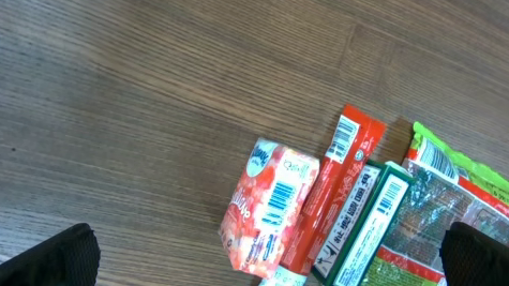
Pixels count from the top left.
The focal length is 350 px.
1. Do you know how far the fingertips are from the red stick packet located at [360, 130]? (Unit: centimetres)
It's 17.3 centimetres.
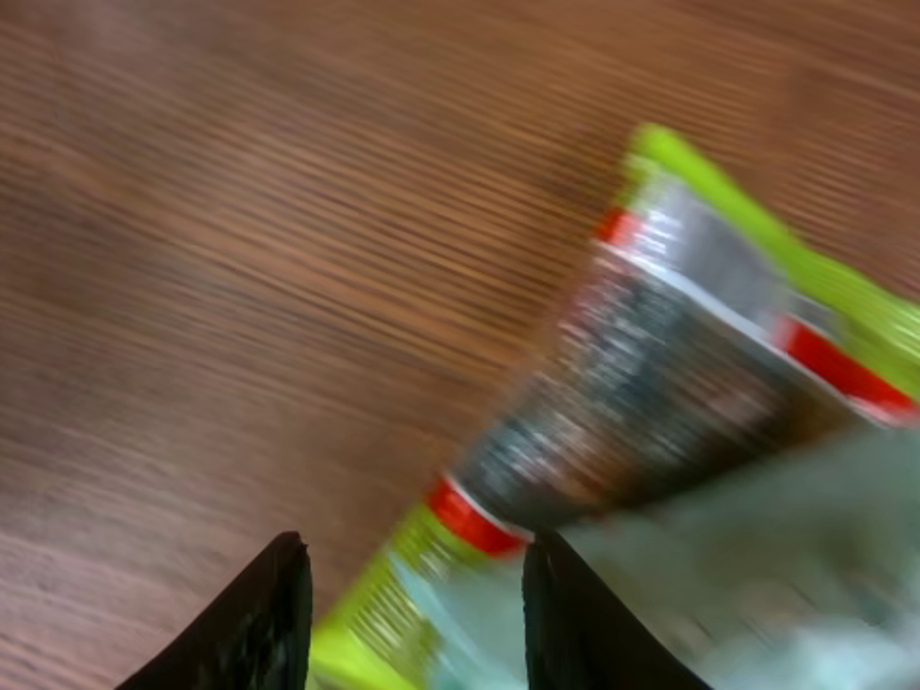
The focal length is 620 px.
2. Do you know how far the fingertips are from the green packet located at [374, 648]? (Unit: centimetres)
It's 9.0 centimetres.
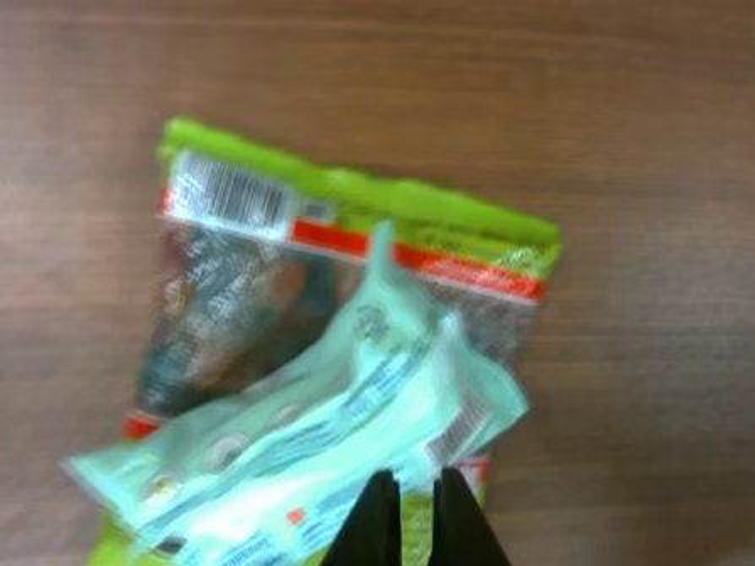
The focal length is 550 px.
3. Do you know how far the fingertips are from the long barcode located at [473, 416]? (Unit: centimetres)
It's 6.5 centimetres.
